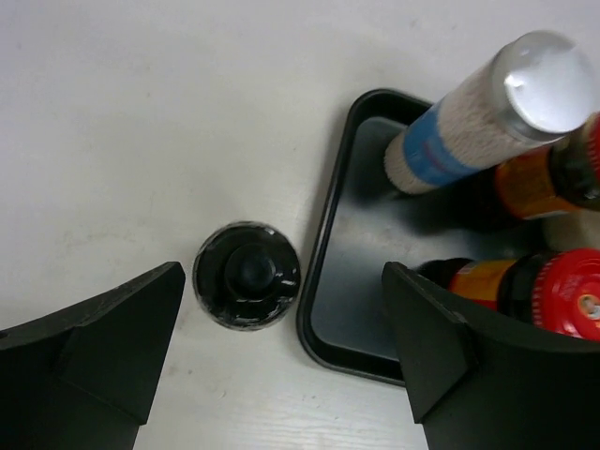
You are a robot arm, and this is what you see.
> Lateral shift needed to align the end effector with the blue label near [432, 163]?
right 0.107 meters
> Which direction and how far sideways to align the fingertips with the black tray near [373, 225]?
right 0.076 meters
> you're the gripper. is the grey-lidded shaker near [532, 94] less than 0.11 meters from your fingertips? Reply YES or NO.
NO
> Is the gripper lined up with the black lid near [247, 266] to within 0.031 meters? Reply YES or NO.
YES
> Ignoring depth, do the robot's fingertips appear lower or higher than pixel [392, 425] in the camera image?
higher
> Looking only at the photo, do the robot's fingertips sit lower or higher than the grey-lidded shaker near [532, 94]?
lower
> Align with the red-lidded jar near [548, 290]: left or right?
right
